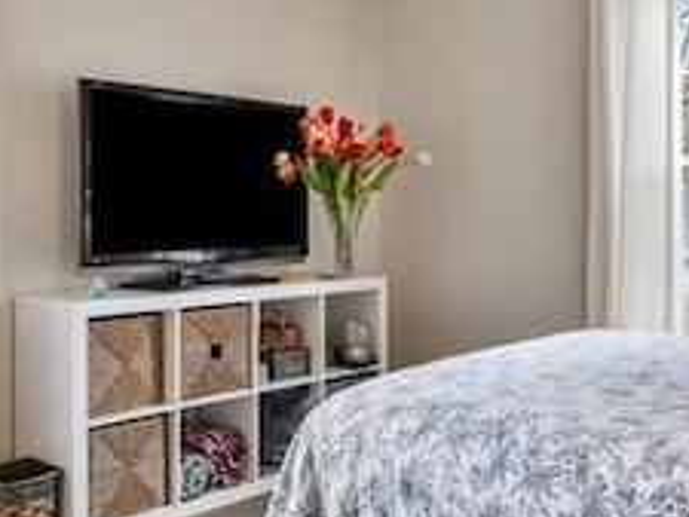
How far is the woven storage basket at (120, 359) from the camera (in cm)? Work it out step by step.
Opposite edges: (123, 315), (123, 412)
Physical size ≈ 33.4 cm
Apparent size = 412 - 315 = 97 px
Focal length ≈ 910 px
Depth = focal length * physical size / apparent size = 910 * 33.4 / 97 = 313.3 cm
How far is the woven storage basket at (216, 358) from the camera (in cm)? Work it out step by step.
Opposite edges: (214, 307), (214, 395)
Physical size ≈ 33.2 cm
Apparent size = 395 - 307 = 88 px
Depth = focal length * physical size / apparent size = 910 * 33.2 / 88 = 343.3 cm
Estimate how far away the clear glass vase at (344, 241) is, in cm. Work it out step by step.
Opposite edges: (347, 197), (351, 276)
Physical size ≈ 34.8 cm
Apparent size = sqrt((351 - 347)^2 + (276 - 197)^2) = 79 px
Depth = focal length * physical size / apparent size = 910 * 34.8 / 79 = 400.9 cm
